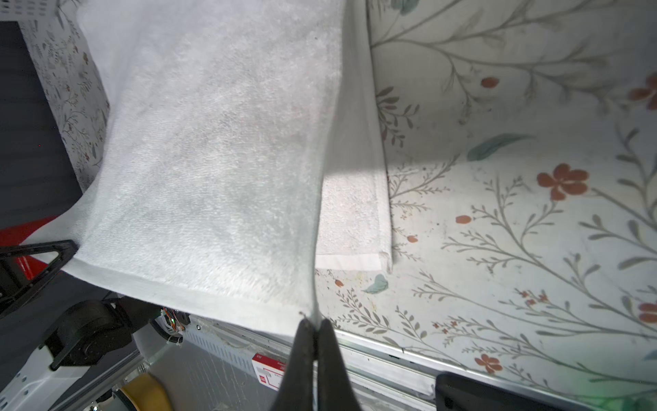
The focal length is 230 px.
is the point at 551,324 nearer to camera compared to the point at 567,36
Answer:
nope
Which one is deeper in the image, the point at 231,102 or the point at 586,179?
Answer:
point at 231,102
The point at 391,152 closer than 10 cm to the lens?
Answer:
nope
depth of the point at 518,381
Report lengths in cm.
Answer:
16.2
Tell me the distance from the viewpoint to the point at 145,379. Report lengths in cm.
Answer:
65.7
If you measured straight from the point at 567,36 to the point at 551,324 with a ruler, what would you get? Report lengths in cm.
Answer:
15.2
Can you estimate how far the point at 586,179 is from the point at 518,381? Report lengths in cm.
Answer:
13.6
